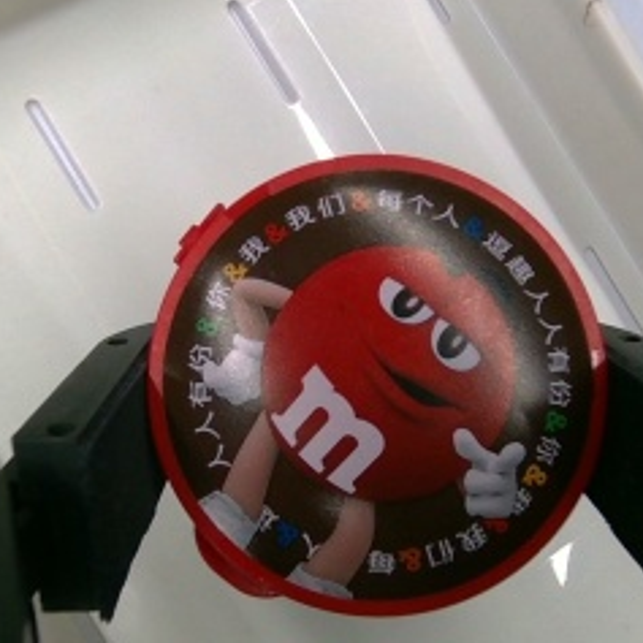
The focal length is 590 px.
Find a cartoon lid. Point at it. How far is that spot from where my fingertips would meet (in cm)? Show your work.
Where the fingertips would meet: pixel (360, 351), depth ≈ 11.2 cm
Cartoon lid: pixel (381, 373), depth ≈ 7.9 cm
Ahead = object depth - fingertip depth = 7.9 - 11.2 = -3.3 cm
Right of the fingertips ≈ 0.0 cm
Down from the fingertips ≈ 0.1 cm
Distance = sqrt(ahead^2 + right^2 + down^2) = sqrt((-3.3)^2 + 0.0^2 + 0.1^2) = 3.3 cm
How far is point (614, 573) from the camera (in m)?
0.176
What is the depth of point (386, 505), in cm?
7.9
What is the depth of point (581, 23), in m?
0.151
